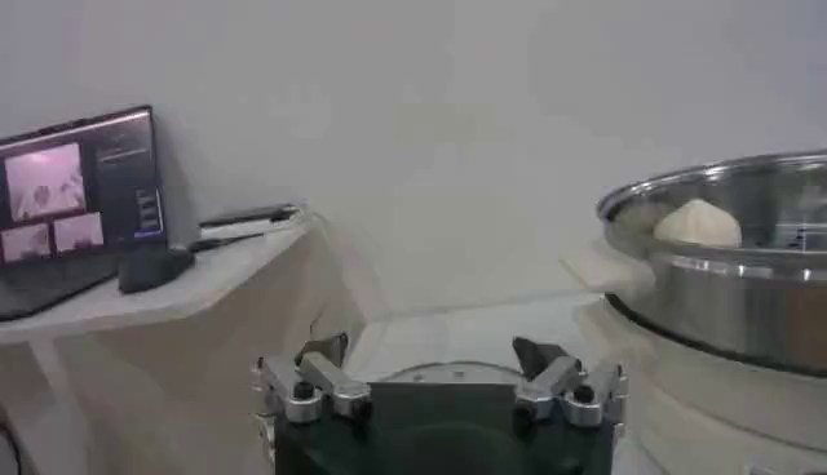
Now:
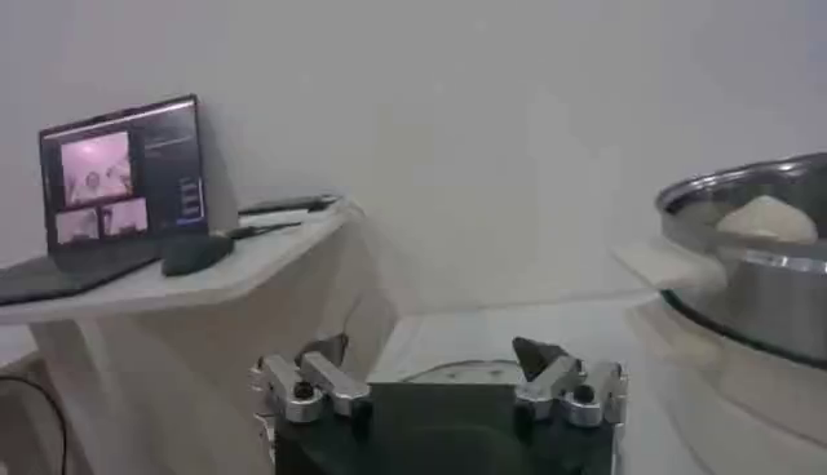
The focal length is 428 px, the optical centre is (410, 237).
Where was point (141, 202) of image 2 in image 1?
[95, 216]
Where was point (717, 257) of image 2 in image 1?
[649, 262]
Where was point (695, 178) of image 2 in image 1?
[634, 184]
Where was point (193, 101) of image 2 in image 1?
[148, 111]
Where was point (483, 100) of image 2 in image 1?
[441, 107]
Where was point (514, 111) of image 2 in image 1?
[472, 118]
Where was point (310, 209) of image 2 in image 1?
[273, 219]
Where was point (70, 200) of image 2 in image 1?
[17, 216]
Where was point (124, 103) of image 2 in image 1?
[76, 113]
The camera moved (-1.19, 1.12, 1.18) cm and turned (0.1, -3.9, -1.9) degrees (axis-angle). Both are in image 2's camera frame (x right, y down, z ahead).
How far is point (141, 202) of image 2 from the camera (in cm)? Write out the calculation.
Same point in image 1: (95, 216)
Lens distortion: small
With the camera's turn undone = (95, 216) rotated by (-0.1, 3.9, 1.9) degrees = (139, 208)
Shift in y = 208 − 202 = 6 px, too small to triangulate
Depth ≈ 76.9 cm
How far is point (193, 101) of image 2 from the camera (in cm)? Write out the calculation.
Same point in image 1: (148, 111)
Lens distortion: small
With the camera's turn undone = (148, 111) rotated by (-0.1, 3.9, 1.9) degrees = (191, 109)
Shift in y = 109 − 101 = 8 px, too small to triangulate
Depth ≈ 75.0 cm
